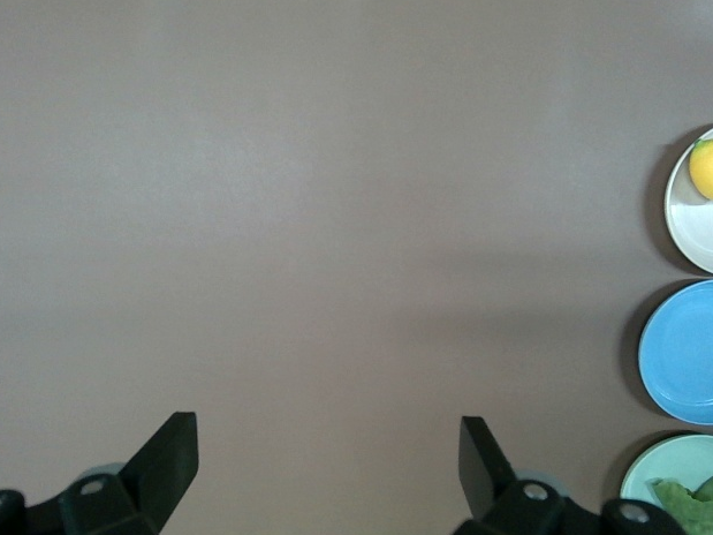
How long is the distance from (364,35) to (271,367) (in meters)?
0.44

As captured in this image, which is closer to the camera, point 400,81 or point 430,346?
point 400,81

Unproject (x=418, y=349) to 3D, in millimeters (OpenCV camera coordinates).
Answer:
(83, 110, 596)

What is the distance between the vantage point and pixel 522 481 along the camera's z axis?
11.1 cm

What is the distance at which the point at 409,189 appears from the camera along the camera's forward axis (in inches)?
22.51

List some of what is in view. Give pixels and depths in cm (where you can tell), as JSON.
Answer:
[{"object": "lettuce", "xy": [690, 502], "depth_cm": 60.5}, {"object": "lemon", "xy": [708, 167]}]

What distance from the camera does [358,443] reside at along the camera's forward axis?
61.1cm

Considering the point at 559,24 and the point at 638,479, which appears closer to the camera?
the point at 559,24

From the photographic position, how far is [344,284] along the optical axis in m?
0.59

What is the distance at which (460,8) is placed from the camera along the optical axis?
0.55 metres

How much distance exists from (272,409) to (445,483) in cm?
26.1

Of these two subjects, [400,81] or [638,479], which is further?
[638,479]

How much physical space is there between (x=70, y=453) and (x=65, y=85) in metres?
0.49

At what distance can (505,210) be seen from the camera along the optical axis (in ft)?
1.89

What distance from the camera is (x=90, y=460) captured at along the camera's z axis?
2.018 ft

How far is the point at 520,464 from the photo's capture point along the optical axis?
0.61 m

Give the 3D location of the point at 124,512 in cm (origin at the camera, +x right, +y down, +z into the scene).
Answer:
(-5.0, 5.3, 9.5)

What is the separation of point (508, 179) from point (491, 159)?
0.03m
